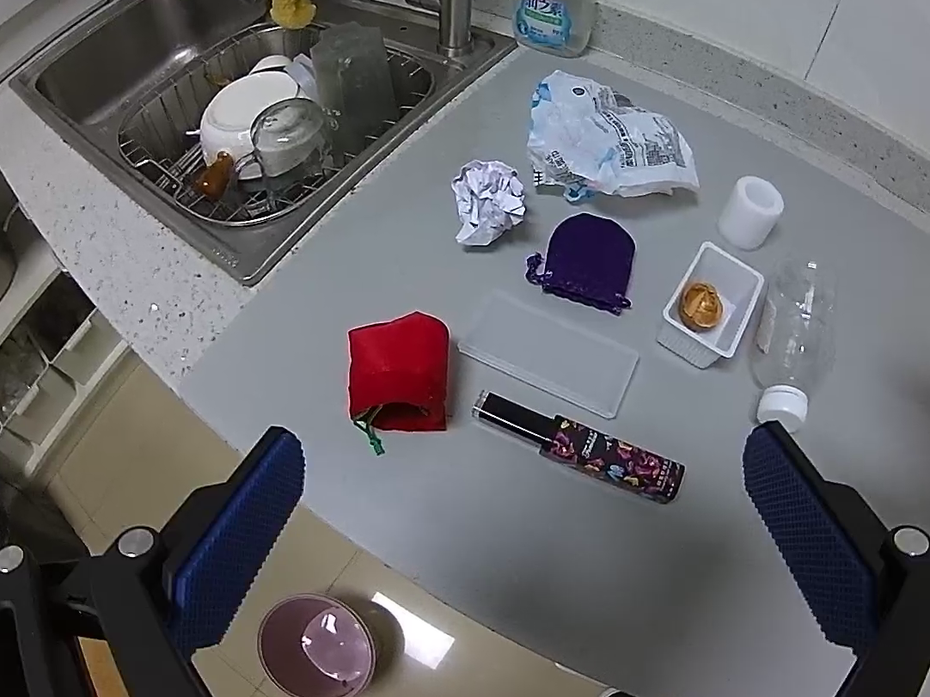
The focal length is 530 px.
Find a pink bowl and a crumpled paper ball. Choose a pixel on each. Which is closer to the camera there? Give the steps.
Pink bowl: at (319, 648), depth ≈ 79.5 cm
Crumpled paper ball: at (488, 201), depth ≈ 34.6 cm
Depths: 34.6 < 79.5
Closer: crumpled paper ball
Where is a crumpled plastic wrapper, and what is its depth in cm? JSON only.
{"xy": [607, 149], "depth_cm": 38.8}
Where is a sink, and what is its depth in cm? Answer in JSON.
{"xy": [137, 58], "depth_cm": 70.6}
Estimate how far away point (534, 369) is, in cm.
32.9
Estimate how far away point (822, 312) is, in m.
0.373
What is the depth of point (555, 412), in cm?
31.3
